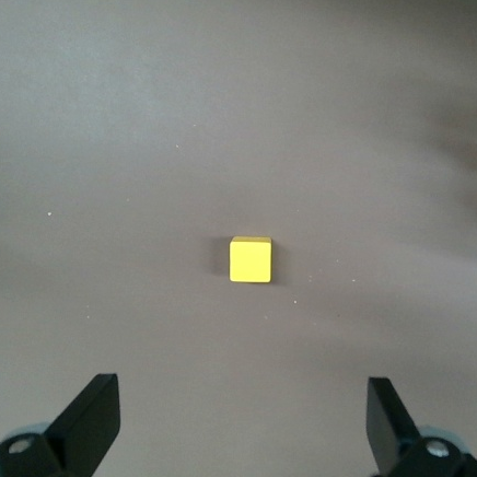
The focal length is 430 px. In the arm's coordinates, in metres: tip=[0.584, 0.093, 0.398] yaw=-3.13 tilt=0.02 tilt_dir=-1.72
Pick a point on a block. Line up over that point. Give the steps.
Block: pixel (252, 253)
Going straight down, the gripper lands at: (262, 255)
Gap right in the picture ~ -0.012 m
Gap up in the picture ~ 0.002 m
Picture right, in the arm's axes = (cos(yaw), sin(yaw)) = (cos(-3.13), sin(-3.13)) = (-1.000, -0.012)
Picture up, in the arm's axes = (-sin(yaw), cos(yaw)) = (0.012, -1.000)
Move = gap right * picture right + gap up * picture up = -0.012 * (-1.000, -0.012) + 0.002 * (0.012, -1.000) = (0.012, -0.002) m
Goal = tip + move = (0.584, 0.093) + (0.012, -0.002) = (0.596, 0.091) m
Length of the move = sqrt(0.012**2 + (-0.002)**2) = 0.012 m
Lined up to begin with (within 0.02 m)? 0.012 < 0.02, so yes
